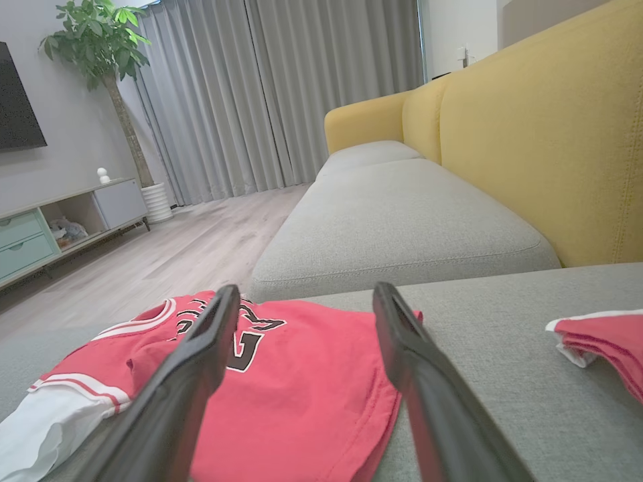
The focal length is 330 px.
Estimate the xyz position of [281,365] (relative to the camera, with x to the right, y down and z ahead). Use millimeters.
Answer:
(-35, 109, 280)

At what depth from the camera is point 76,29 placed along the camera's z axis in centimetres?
259.3

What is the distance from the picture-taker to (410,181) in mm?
1022

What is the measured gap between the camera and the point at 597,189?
1.627ft

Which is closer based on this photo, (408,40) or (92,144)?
(92,144)

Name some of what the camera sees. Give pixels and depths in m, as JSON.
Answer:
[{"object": "yellow backrest", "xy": [583, 134], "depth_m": 0.510}, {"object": "garment", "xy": [301, 395], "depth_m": 0.245}]

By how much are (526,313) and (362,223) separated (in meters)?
0.412

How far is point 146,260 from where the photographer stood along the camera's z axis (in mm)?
2031

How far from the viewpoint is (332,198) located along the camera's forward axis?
98.8 centimetres

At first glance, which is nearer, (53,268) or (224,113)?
(53,268)

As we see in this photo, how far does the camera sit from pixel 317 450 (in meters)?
0.197

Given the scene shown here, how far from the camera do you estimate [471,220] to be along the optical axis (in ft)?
2.092

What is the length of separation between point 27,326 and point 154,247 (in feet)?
3.228

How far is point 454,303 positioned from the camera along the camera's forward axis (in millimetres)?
360

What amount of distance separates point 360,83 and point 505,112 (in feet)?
9.262

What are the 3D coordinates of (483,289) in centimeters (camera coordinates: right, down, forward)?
(18.5, 5.6, 38.5)

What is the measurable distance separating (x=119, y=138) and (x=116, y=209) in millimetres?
1009

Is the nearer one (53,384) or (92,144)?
(53,384)
